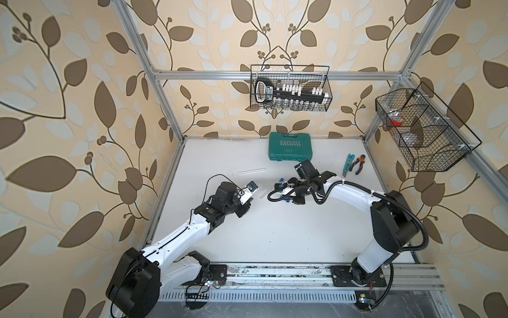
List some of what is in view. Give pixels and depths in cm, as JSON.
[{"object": "green plastic tool case", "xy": [301, 150], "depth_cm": 111.0}, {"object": "teal utility knife", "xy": [350, 158], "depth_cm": 111.7}]
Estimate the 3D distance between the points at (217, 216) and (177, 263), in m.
0.177
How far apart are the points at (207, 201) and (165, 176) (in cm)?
58.0
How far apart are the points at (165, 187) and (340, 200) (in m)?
0.906
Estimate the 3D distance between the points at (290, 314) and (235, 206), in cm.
42.0
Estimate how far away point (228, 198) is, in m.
0.652
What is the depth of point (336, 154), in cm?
113.3
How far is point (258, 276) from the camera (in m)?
0.766
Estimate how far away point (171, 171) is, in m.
1.129
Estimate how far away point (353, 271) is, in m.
0.676
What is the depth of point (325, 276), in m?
0.766
